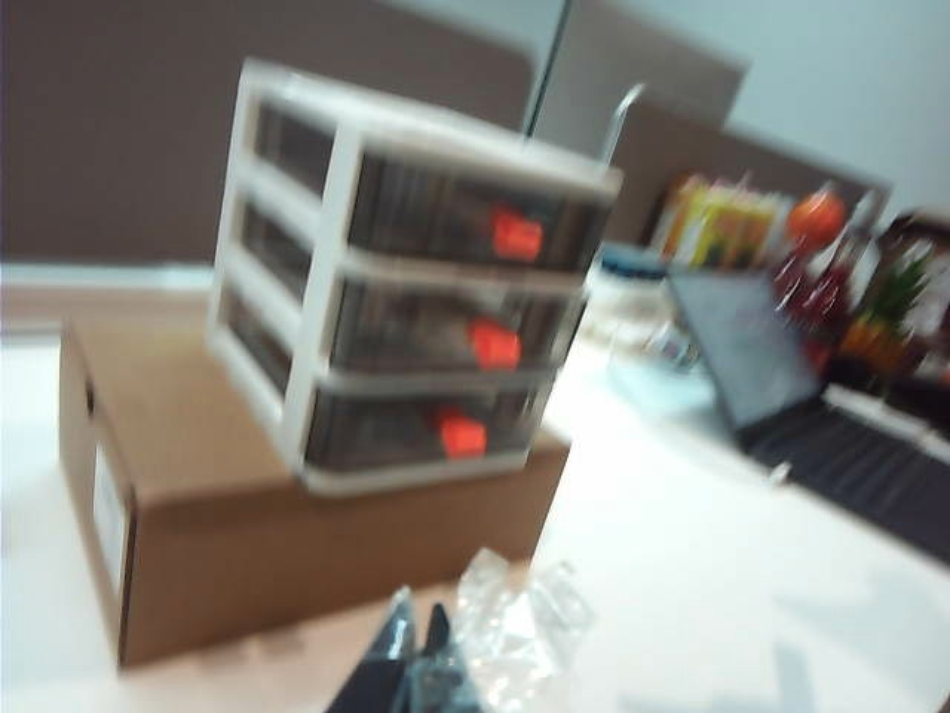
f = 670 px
2 centimetres wide hole, the top drawer @ x=417, y=211 pass or not
True or false?
Answer:
False
Tell me the distance from the viewpoint to the top drawer @ x=417, y=211.
Answer:
Roughly 27.0 centimetres
